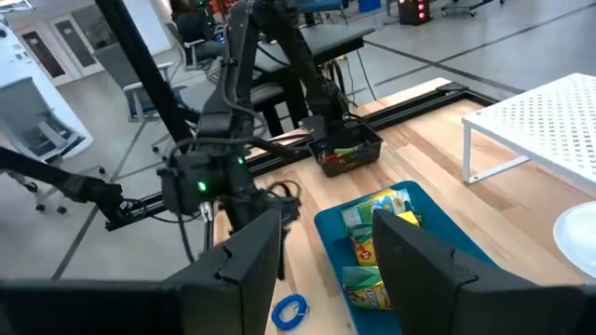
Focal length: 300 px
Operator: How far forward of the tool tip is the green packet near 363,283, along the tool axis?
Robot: approx. 0.210 metres
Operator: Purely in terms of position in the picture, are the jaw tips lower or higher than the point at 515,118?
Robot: lower
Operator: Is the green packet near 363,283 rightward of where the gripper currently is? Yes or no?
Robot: yes
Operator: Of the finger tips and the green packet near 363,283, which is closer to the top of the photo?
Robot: the finger tips
